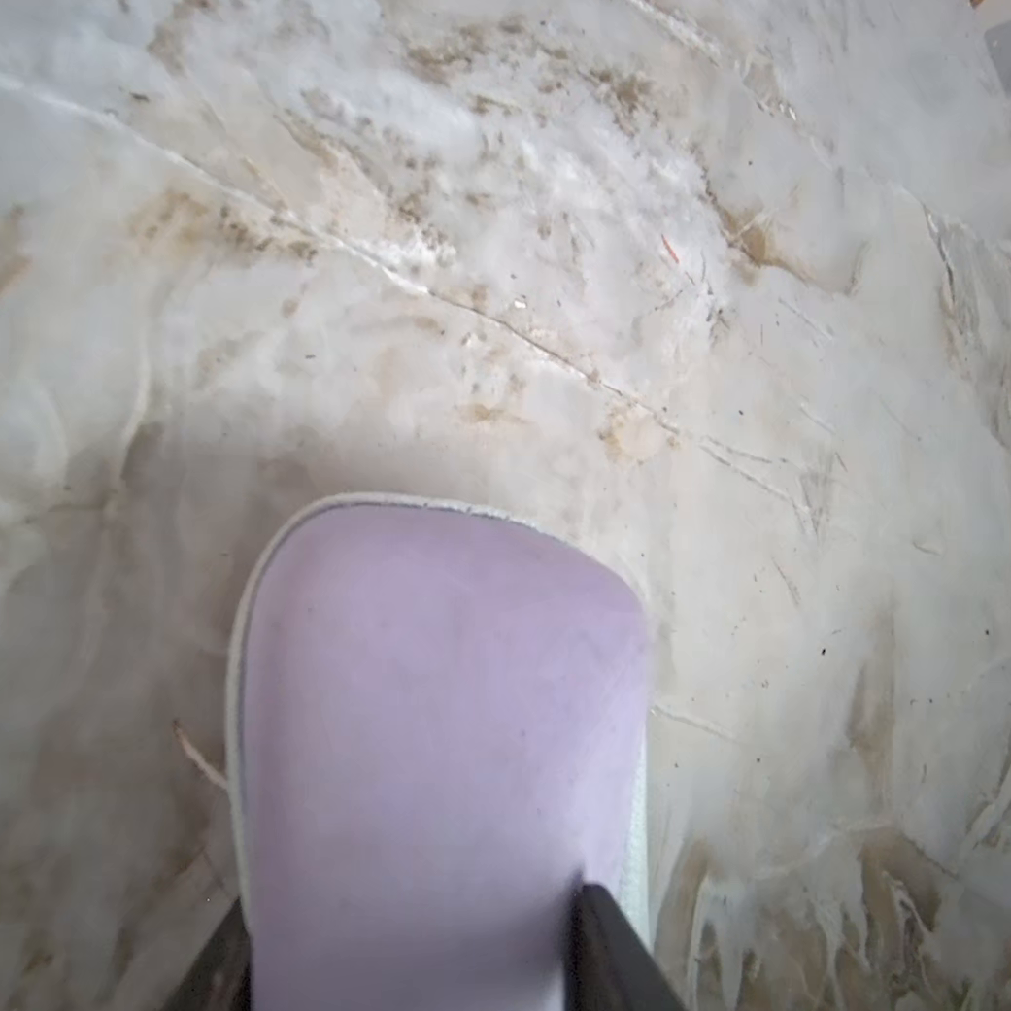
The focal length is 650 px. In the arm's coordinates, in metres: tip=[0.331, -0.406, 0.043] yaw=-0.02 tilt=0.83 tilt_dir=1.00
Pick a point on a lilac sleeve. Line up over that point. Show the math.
Lilac sleeve: pixel (441, 713)
Spot straight below the gripper: (432, 919)
Offset right in the image ≈ -0.009 m
Offset up in the image ≈ 0.028 m
Image right, in the arm's axes = (cos(yaw), sin(yaw)) = (cos(-0.02), sin(-0.02)) = (1.000, -0.020)
Image up, in the arm's axes = (-sin(yaw), cos(yaw)) = (0.020, 1.000)
Move = offset right × image right + offset up × image up = -0.009 × (1.000, -0.020) + 0.028 × (0.020, 1.000) = (-0.008, 0.028) m
Goal = tip + move = (0.331, -0.406) + (-0.008, 0.028) = (0.323, -0.378) m
Distance to move = √((-0.008)² + 0.028²) = 0.029 m
Lined up before moving (within 0.02 m)? 0.029 ≥ 0.02, so no
